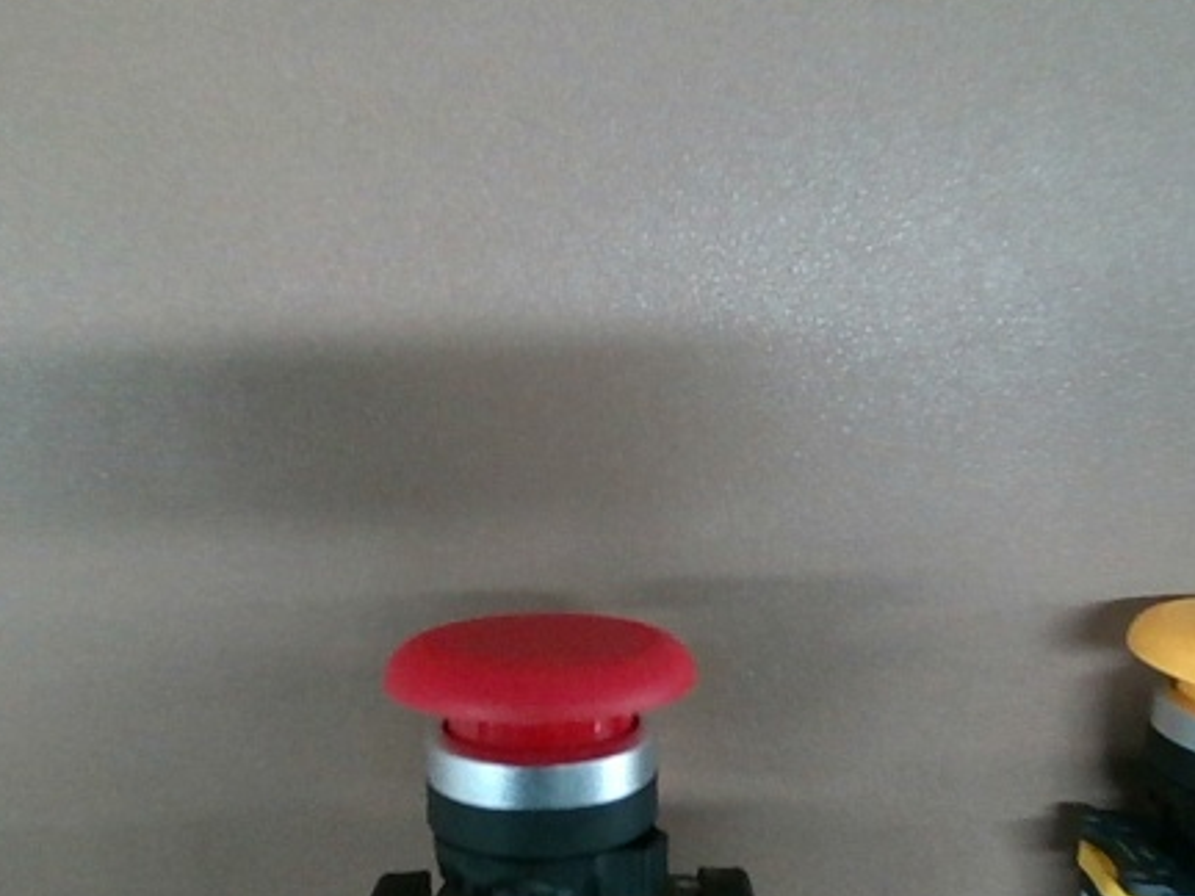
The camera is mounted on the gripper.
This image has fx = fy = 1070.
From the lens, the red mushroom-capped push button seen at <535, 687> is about 13 cm away.
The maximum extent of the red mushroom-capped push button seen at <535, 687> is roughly 4 cm.
